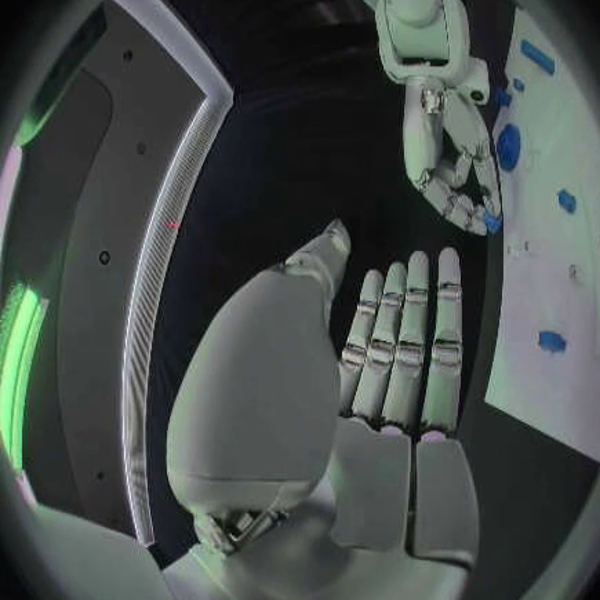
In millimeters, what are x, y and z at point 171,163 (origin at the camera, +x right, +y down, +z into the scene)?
(-924, -778, 1023)

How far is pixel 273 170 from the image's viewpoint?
75.4 centimetres

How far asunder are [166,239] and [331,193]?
1.04 meters

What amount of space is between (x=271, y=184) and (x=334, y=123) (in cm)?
35.5

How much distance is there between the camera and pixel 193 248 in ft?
2.97

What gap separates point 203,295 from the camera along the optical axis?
78.3 cm

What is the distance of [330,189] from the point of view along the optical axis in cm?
59.9

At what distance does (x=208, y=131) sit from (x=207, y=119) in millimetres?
120

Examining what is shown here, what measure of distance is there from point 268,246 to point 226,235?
0.857 feet

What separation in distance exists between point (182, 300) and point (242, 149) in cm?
74.4

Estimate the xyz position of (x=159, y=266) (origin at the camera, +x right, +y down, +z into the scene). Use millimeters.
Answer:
(-880, -169, 974)

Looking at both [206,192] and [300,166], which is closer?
[300,166]

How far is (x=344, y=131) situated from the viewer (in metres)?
0.64

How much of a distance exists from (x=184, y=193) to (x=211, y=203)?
36.5cm

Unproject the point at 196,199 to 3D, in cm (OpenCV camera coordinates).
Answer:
(-66.7, -51.6, 103.4)

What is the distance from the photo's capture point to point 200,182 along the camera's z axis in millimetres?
1068

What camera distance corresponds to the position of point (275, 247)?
0.65 m

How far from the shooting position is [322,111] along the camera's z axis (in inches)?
28.40

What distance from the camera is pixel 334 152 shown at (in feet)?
2.07

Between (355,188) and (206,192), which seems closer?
(355,188)
